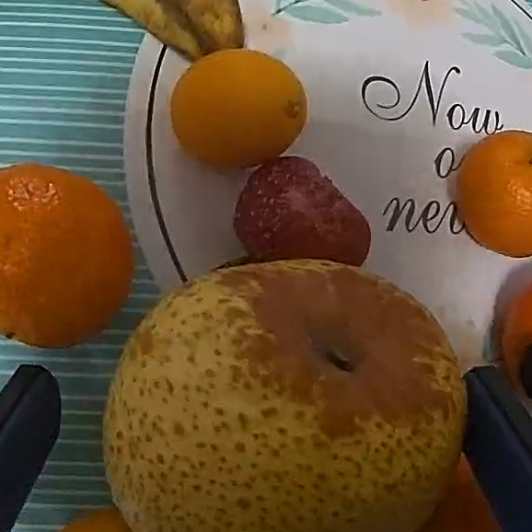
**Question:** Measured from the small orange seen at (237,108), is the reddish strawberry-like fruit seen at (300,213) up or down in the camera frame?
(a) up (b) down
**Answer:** (b) down

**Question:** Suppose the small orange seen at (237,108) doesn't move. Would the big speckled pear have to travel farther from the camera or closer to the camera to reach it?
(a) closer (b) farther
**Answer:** (b) farther

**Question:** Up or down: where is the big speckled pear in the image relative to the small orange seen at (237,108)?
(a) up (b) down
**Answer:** (b) down

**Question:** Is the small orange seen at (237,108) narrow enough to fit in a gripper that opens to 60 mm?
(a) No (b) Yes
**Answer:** (b) Yes

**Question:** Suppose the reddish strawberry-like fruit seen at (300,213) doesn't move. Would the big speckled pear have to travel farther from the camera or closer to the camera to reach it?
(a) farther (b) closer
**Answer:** (a) farther

